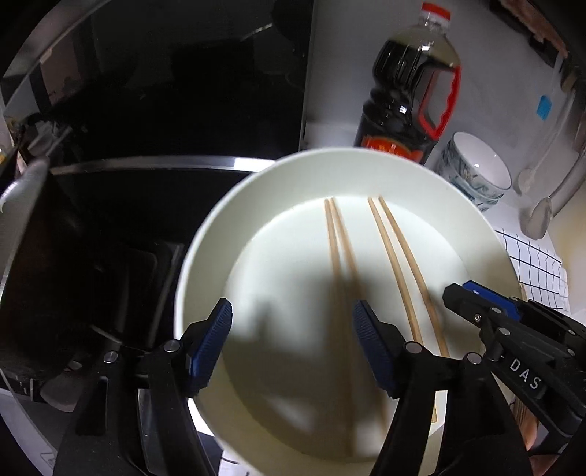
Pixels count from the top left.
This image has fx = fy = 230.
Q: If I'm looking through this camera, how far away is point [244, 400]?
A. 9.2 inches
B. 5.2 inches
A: B
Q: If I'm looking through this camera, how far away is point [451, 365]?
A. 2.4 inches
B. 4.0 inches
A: A
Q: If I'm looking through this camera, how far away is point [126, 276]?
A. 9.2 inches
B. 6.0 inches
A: B
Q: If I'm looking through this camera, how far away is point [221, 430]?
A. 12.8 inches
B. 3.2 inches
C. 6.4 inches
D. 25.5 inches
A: B
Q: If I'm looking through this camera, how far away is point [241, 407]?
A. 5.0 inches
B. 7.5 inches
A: A
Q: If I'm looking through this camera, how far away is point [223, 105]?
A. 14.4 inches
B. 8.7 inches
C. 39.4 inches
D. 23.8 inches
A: B
